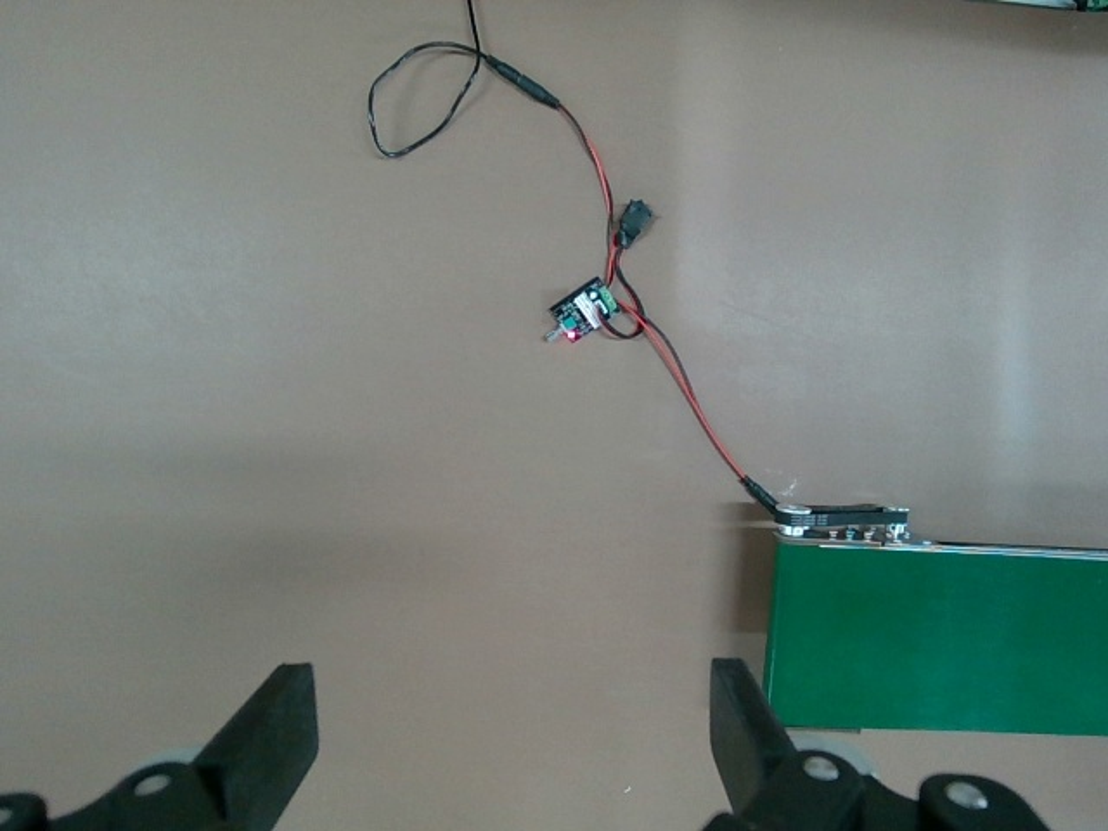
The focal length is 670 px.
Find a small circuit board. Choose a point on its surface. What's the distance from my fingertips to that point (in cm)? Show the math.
Where the fingertips would meet: pixel (517, 676), depth ≈ 16.4 cm
Small circuit board: pixel (586, 307), depth ≈ 55.7 cm
Ahead = object depth - fingertip depth = 55.7 - 16.4 = 39.3 cm
Right of the fingertips ≈ 3.2 cm
Down from the fingertips ≈ -15.8 cm
Straight-line distance = √(ahead² + right² + down²) = √(39.3² + 3.2² + (-15.8)²) = 42.5 cm
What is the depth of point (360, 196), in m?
0.551
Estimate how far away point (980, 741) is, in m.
0.619
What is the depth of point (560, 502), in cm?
58.1
